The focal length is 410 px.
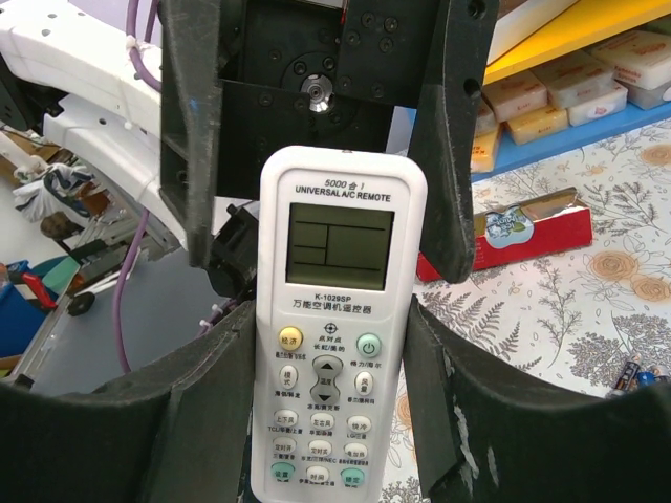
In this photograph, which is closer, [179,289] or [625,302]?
[625,302]

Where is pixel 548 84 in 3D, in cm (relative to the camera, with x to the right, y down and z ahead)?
(28.7, -23.2, 55.0)

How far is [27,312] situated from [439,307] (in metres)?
0.893

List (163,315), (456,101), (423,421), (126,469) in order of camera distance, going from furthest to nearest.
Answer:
(163,315)
(456,101)
(423,421)
(126,469)

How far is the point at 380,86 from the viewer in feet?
0.560

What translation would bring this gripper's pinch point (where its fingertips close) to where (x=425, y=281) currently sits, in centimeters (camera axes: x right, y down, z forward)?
(10.5, 1.0, 32.9)

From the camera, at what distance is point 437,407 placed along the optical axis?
96mm

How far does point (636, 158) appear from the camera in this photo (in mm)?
486

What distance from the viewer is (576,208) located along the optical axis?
16.18 inches

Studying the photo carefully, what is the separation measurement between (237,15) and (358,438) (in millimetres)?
154

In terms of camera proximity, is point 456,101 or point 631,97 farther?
point 631,97

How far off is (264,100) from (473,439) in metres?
0.141

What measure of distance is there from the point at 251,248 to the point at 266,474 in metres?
0.341

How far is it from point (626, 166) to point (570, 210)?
0.475 feet

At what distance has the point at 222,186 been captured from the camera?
17.6 centimetres

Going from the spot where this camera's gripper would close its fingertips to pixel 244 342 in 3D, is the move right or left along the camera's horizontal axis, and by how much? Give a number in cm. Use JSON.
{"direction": "left", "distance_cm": 2.4}

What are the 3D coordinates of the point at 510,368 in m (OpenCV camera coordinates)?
(0.036, 0.023, 0.085)

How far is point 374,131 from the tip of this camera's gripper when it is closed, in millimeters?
88

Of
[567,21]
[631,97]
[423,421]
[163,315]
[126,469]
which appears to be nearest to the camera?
[126,469]

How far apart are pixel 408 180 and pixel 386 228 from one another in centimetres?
1.5

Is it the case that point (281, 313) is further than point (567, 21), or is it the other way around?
point (567, 21)

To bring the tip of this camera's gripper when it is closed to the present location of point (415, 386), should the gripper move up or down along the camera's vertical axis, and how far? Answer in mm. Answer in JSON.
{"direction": "down", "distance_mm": 20}

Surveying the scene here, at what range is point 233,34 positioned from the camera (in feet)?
0.480

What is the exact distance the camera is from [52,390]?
0.642 meters

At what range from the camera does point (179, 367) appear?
0.085 metres

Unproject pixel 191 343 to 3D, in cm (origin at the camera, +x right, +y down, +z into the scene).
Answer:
(-3.5, 2.1, 10.0)

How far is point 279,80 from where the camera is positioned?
17.0cm
